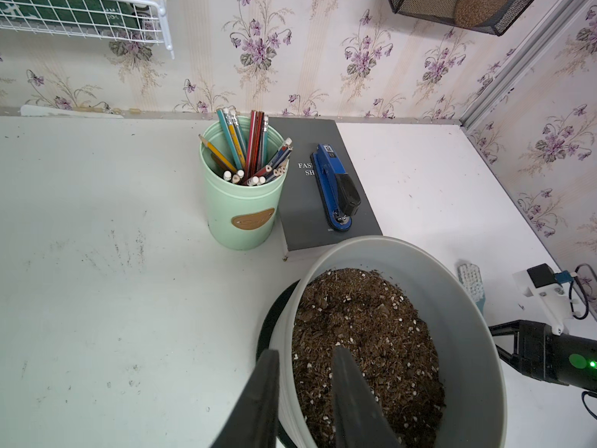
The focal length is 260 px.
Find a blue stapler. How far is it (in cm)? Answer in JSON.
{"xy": [338, 192], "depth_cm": 39.9}
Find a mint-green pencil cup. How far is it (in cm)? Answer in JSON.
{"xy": [241, 208], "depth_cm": 30.4}
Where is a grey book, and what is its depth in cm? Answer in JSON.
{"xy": [310, 235], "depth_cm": 39.9}
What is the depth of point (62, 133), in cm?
42.3
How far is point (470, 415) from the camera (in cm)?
23.8
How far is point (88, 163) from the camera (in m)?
0.408
